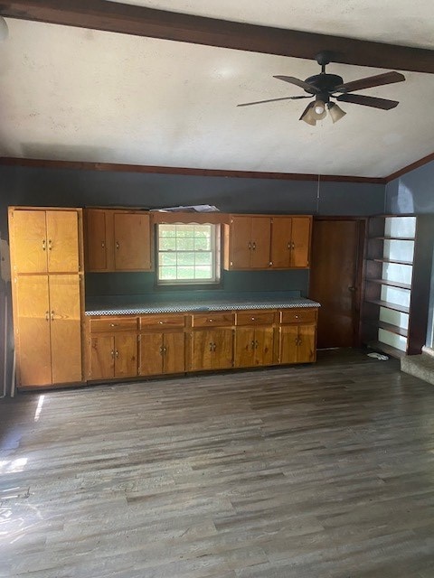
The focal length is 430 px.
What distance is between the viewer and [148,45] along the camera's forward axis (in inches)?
123

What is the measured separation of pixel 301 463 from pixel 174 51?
3.30m

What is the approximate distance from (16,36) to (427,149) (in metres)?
4.69

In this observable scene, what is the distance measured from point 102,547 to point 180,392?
234 cm

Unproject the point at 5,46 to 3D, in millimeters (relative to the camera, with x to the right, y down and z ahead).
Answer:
(-1485, -1708, 3020)

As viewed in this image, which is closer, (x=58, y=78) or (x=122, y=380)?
(x=58, y=78)

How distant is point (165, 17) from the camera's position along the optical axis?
2.66m

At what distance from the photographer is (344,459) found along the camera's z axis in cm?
342

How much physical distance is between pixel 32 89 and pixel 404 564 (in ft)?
13.9

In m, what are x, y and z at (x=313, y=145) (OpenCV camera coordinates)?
(1.13, -1.69, 5.06)

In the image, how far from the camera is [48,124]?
4113 millimetres

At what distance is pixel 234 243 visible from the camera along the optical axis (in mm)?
5406

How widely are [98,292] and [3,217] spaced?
1.36 m

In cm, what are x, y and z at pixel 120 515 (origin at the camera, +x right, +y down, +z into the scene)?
(-61, 145, 274)

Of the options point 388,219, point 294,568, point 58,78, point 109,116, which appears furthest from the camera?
point 388,219

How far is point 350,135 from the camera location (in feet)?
15.9

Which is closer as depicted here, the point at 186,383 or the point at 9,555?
the point at 9,555

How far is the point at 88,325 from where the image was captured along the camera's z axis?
15.7 ft

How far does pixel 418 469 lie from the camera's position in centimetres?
329

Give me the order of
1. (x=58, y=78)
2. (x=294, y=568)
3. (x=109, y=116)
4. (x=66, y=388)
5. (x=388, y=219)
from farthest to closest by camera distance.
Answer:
1. (x=388, y=219)
2. (x=66, y=388)
3. (x=109, y=116)
4. (x=58, y=78)
5. (x=294, y=568)

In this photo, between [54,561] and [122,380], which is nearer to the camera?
[54,561]

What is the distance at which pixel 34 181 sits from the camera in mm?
4957

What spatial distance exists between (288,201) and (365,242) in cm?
135
